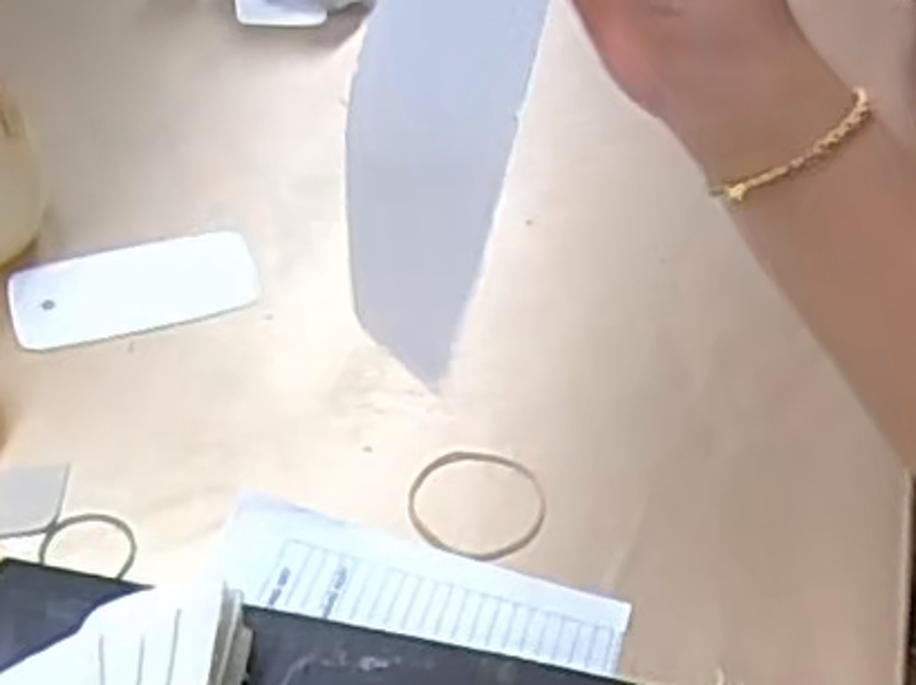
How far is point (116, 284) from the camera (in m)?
0.576
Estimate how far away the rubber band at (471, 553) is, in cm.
50.7
